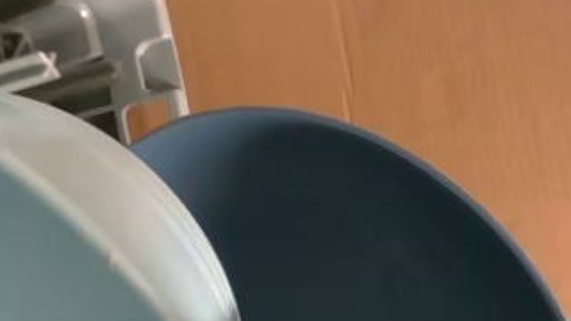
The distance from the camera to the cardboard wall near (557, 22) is 40.2 cm.
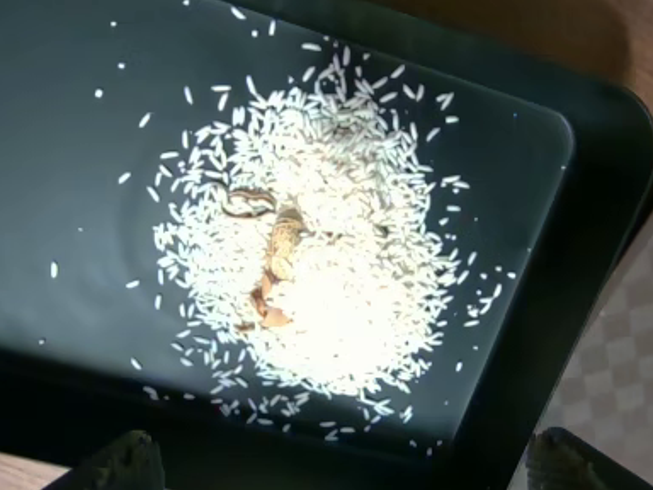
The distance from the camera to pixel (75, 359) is 23.6 cm.
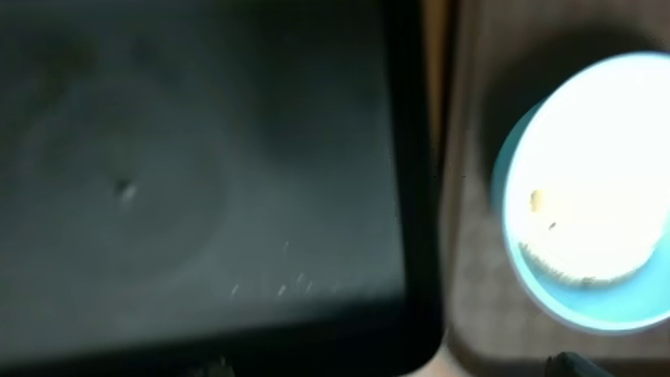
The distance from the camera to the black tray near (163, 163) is 22.5 cm.
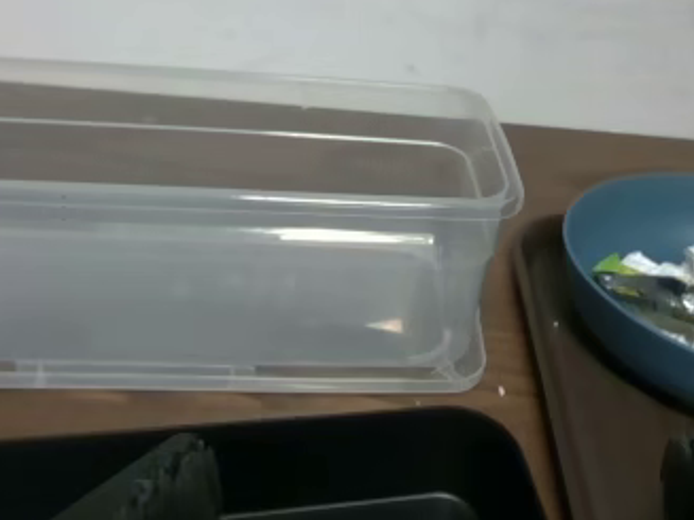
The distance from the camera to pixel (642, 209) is 41.0 cm.
